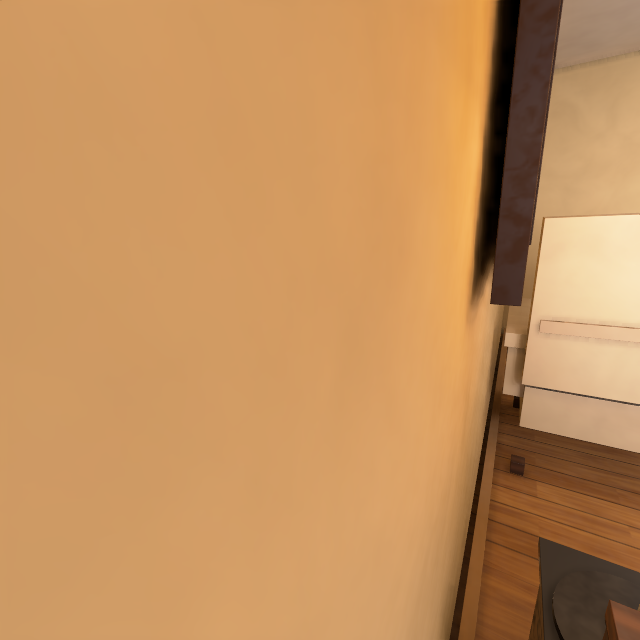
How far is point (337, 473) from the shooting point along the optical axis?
0.564 feet

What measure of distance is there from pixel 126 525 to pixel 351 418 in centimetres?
12.3

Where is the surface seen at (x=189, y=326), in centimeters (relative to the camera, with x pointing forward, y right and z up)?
(8.3, -3.3, -0.2)

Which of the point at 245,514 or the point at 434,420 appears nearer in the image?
the point at 245,514

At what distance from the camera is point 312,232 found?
127 millimetres

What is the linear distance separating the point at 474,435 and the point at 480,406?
0.218m

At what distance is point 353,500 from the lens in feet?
0.645

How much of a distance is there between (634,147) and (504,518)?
11.486ft

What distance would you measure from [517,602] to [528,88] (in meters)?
1.764

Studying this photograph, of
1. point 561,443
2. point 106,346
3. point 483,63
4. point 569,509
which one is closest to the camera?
point 106,346

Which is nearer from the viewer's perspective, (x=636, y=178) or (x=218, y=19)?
(x=218, y=19)

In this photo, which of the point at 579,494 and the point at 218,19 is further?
the point at 579,494

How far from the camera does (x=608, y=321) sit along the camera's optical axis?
4.825ft

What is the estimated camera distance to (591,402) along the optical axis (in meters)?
1.647

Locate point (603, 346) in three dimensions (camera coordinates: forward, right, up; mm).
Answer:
(1507, 1290, -121)

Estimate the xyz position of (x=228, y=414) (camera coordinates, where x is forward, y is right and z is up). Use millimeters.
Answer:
(98, -27, -28)

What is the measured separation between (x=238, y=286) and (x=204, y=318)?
0.58 inches

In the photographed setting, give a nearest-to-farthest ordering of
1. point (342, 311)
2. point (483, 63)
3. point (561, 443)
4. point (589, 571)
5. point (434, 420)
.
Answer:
1. point (342, 311)
2. point (434, 420)
3. point (483, 63)
4. point (589, 571)
5. point (561, 443)

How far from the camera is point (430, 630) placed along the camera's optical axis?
636 mm

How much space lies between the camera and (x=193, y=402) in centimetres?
8.6

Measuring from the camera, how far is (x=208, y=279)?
8.6cm

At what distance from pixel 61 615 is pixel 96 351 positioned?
51mm

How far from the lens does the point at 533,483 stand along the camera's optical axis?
1881 mm
